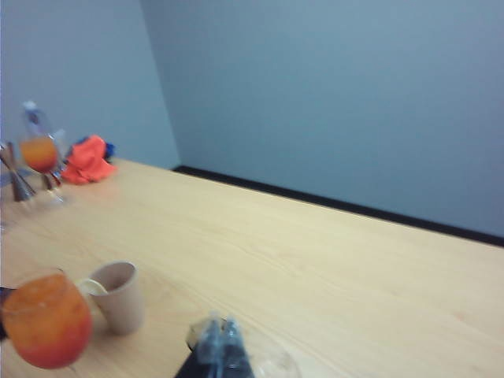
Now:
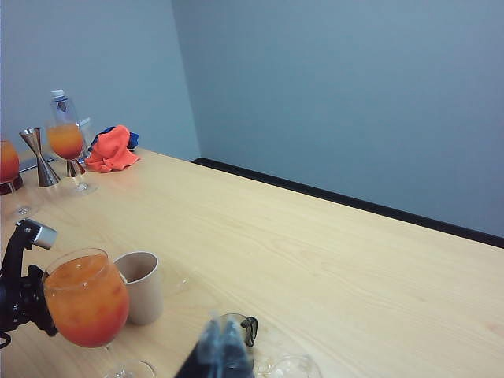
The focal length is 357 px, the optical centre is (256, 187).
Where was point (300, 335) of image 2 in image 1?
[280, 334]
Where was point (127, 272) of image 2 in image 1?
[107, 282]
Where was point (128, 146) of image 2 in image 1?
[105, 157]
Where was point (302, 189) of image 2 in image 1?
[284, 193]
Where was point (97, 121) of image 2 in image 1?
[71, 132]
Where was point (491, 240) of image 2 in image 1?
[465, 234]
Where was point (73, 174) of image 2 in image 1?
[49, 187]
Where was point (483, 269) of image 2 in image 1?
[452, 262]
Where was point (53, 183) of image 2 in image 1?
[29, 197]
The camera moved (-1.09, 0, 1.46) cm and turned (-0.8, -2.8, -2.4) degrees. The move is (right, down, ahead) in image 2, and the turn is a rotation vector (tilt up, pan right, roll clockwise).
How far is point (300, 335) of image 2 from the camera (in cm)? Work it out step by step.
In image 1: (280, 334)
Lens distortion: small
With the camera's turn undone = (280, 334) rotated by (0.8, 2.8, 2.4) degrees = (291, 330)
Shift in x = 291 - 300 = -9 px, too small to triangulate
Depth ≈ 51.1 cm
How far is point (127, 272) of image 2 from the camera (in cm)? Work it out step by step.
In image 1: (107, 282)
Lens distortion: small
With the camera's turn undone = (107, 282) rotated by (0.8, 2.8, 2.4) degrees = (124, 269)
Shift in x = 124 - 127 = -3 px, too small to triangulate
Depth ≈ 56.0 cm
